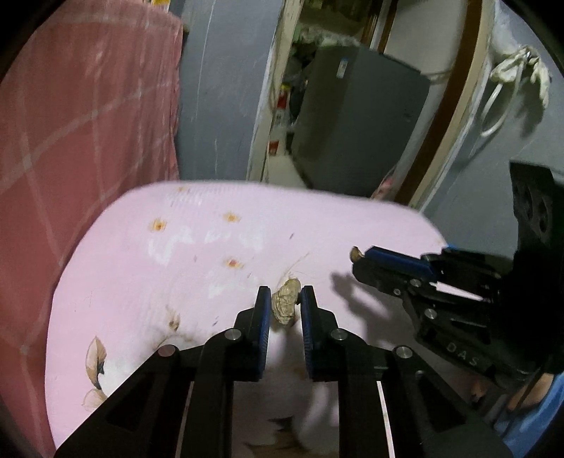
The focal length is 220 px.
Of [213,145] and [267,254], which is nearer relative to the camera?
[267,254]

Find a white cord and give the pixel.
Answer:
(508, 84)

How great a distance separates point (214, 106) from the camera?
1.485ft

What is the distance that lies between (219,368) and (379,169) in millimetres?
1258

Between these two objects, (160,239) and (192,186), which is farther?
(192,186)

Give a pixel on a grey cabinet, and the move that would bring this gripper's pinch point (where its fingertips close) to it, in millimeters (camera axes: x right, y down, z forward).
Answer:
(356,116), offset (342, -596, 722)

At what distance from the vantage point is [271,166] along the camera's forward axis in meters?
1.356

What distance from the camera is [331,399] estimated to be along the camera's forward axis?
0.099 metres

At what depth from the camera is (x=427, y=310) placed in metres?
0.088

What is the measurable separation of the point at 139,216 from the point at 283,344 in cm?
16.4

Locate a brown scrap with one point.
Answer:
(356,253)

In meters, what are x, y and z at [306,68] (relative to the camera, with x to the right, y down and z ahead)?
(0.153, -1.098, 1.087)

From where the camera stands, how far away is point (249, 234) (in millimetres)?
190

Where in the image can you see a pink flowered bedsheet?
(212,246)

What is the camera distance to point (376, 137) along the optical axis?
0.947m

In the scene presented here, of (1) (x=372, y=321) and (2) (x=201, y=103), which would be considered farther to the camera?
(2) (x=201, y=103)

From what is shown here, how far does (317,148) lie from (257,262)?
1.043 m

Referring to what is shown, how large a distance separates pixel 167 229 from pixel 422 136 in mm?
1247

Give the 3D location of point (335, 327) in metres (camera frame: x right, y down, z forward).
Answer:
(0.023, 0.040, 0.087)

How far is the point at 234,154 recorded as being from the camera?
0.568 m

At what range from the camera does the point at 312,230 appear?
21.6 cm
